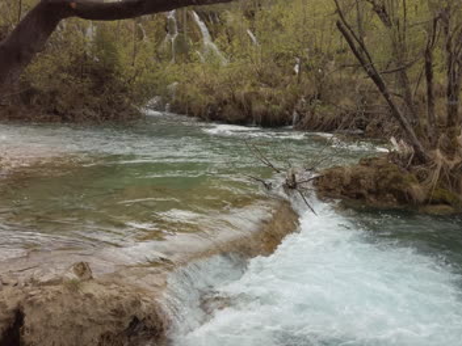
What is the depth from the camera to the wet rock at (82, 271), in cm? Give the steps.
Edges: (71, 270), (92, 270)
Physical span across the line of sight ≈ 22.9 cm
Apparent span = 92 - 71 = 21 px
Focal length ≈ 460 px
Distance from the camera = focal length × physical span / apparent span = 460 × 22.9 / 21 = 501.6 cm
